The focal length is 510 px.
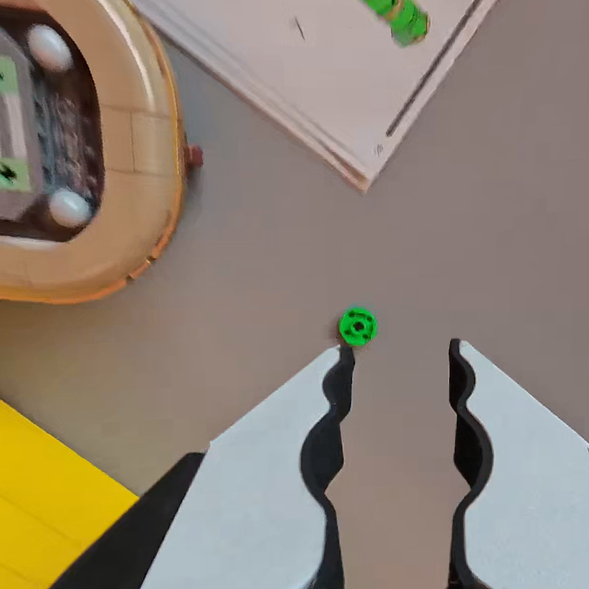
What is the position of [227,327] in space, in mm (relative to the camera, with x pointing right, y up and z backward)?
(-26, -16, -229)

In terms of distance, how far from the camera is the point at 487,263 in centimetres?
21.5

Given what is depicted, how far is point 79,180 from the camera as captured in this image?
0.178 meters

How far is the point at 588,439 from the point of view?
0.736 ft

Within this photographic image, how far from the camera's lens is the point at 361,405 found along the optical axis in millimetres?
231

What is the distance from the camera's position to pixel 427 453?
0.233m

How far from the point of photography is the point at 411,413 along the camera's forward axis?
230 millimetres

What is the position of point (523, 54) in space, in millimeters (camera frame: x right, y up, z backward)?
(88, 89, -201)

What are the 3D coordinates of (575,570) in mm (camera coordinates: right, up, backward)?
(39, -38, -59)

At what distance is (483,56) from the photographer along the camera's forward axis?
202 millimetres

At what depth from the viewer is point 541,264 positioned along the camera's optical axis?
21.2cm

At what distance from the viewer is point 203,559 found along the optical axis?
0.073 m
